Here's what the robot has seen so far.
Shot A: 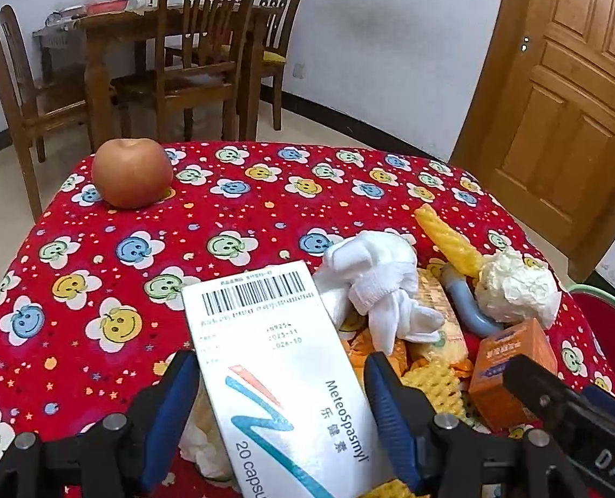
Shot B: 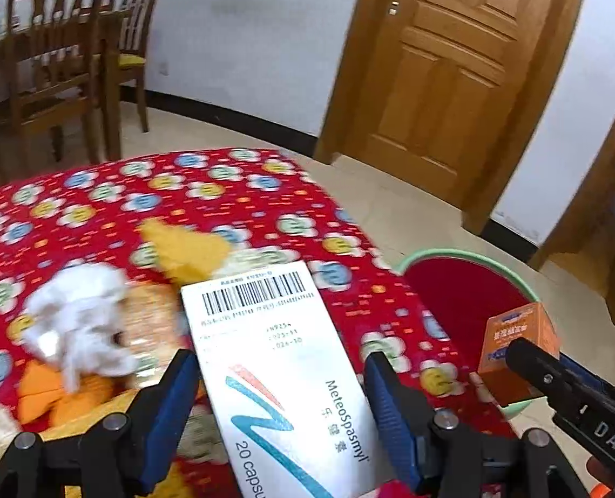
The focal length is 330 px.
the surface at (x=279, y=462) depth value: 3.3 inches.
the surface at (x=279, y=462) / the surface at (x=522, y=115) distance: 66.4 inches.
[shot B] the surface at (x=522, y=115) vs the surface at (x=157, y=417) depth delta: 45.7 inches.
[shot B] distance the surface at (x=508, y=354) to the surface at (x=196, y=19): 81.9 inches.
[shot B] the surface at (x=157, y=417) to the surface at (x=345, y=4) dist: 66.6 inches.
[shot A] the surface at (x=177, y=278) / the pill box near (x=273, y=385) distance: 5.7 inches.
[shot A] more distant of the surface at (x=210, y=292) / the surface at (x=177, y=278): The surface at (x=177, y=278).
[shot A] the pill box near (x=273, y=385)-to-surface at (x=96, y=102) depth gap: 29.5 inches.
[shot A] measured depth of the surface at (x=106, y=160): 9.5 inches.
